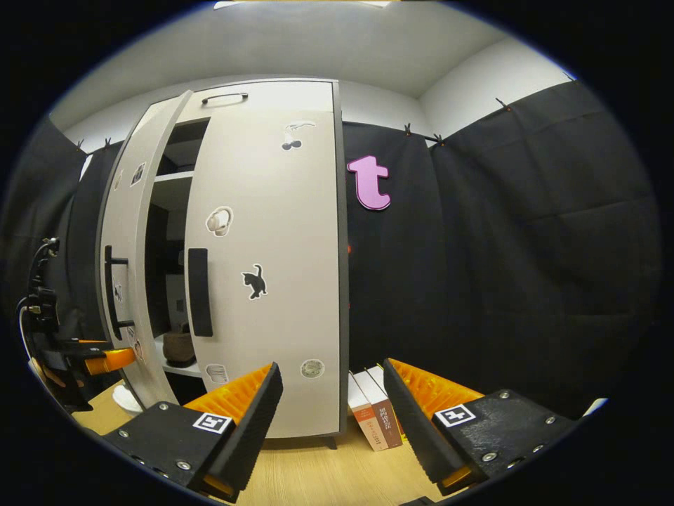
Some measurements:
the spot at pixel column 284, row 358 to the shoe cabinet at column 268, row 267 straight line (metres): 0.18
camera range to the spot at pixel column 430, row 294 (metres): 0.97
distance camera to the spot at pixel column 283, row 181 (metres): 0.37
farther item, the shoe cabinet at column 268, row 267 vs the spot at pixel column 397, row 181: spot at pixel column 397, row 181
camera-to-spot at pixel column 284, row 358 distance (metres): 0.33
